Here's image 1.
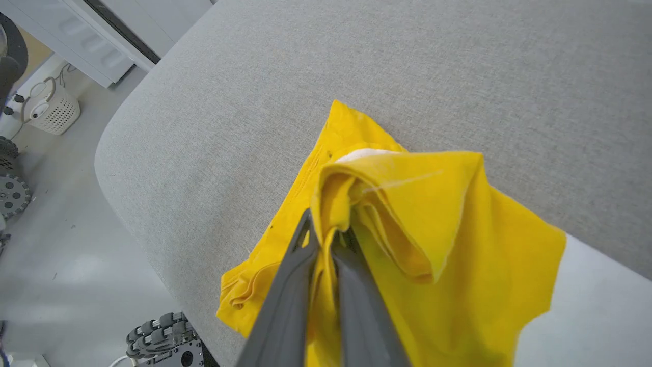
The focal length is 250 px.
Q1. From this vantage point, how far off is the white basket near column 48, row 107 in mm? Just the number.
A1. 1243

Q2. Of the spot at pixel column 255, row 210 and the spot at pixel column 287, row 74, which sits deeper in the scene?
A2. spot at pixel column 287, row 74

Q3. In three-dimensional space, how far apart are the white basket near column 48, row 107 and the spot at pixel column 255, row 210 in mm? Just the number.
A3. 1767

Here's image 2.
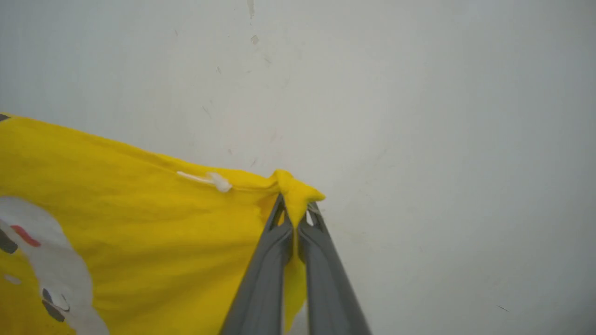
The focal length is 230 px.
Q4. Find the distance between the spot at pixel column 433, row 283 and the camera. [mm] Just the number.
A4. 511

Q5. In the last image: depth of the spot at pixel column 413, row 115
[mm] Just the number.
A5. 427

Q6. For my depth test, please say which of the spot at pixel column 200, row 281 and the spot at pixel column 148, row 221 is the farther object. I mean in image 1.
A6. spot at pixel column 148, row 221

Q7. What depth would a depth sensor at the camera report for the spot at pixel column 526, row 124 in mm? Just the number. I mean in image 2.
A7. 388

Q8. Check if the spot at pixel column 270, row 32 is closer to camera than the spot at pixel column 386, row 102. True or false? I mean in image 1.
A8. false

